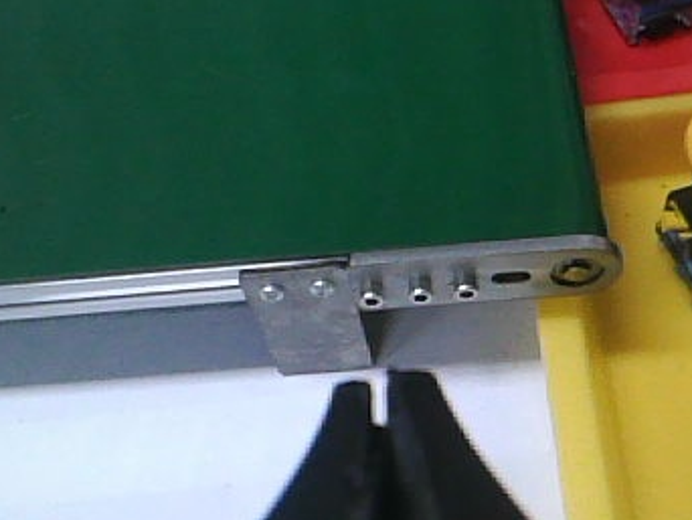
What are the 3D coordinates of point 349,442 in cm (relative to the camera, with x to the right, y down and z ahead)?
(0.0, 1.7, 9.7)

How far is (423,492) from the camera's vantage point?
0.088 metres

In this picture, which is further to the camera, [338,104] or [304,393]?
[304,393]

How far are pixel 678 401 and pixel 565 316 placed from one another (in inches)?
1.96

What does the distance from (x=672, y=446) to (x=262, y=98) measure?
0.176 meters

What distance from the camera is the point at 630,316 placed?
0.350 m

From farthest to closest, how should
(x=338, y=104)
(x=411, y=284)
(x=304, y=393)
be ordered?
(x=304, y=393) → (x=338, y=104) → (x=411, y=284)

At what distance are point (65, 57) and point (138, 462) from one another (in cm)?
14.5

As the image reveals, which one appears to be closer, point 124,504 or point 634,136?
point 124,504

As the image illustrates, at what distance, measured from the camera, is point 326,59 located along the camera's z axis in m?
0.341

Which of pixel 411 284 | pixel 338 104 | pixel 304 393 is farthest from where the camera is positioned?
pixel 304 393

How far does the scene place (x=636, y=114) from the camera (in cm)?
36.1

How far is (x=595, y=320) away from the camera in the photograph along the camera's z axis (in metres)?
0.350

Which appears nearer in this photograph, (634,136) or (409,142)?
(409,142)

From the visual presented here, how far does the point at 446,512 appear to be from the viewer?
0.084 meters

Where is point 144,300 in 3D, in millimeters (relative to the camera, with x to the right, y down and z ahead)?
(-63, 12, 315)

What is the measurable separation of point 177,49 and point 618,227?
17.5 centimetres

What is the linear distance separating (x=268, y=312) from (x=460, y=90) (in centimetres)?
9.6

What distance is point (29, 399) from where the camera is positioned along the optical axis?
14.51 inches

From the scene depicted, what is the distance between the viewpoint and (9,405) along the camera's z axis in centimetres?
36.9

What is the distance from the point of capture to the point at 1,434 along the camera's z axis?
364 millimetres

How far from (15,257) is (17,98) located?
0.067 meters

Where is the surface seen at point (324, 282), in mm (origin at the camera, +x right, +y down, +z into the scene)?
(-6, 7, 304)
